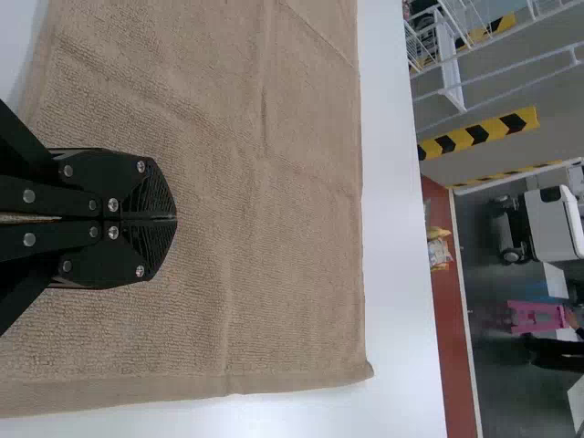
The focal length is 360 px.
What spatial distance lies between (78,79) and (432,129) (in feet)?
7.651

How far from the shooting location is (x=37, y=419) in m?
0.179

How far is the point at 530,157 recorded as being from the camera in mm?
2343

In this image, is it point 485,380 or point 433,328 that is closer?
point 433,328

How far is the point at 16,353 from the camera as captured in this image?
0.572 feet

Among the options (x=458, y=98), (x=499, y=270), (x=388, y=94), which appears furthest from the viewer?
(x=499, y=270)

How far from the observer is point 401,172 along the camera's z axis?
53.7cm

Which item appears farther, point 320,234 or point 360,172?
point 360,172

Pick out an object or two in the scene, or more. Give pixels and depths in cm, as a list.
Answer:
- flat towel (274, 246): 31.7 cm

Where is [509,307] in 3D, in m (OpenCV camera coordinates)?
(2.213, 0.938, 3.697)

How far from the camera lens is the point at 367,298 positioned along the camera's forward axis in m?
0.411

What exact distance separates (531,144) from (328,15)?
2.206 meters

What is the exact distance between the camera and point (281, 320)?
0.308m

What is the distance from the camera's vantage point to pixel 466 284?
9.595ft

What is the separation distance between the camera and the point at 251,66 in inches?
13.21

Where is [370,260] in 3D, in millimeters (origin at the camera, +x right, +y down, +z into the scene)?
(90, 53, 432)

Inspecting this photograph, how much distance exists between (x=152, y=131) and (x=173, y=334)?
13.9 centimetres

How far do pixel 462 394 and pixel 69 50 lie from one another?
293.2cm
